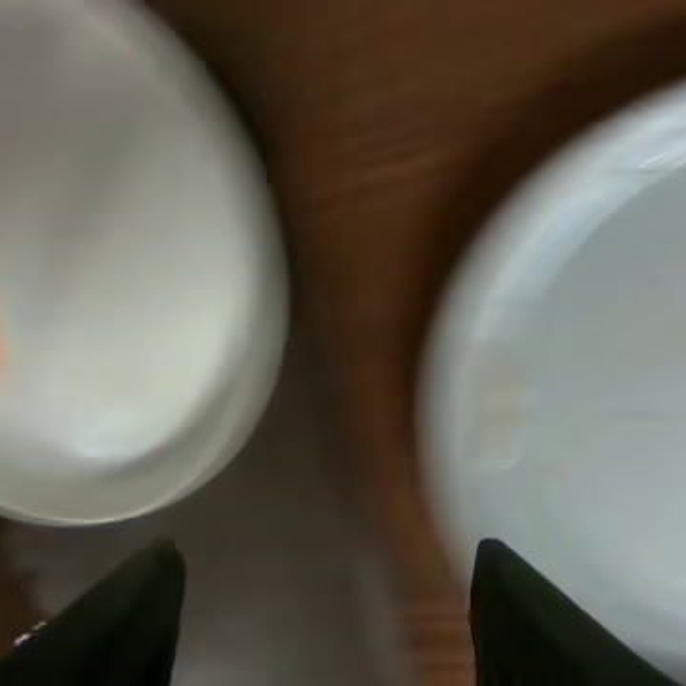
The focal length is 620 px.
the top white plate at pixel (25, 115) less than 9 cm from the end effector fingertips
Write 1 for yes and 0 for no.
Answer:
0
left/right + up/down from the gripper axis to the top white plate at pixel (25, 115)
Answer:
left by 10.4 cm; up by 5.4 cm
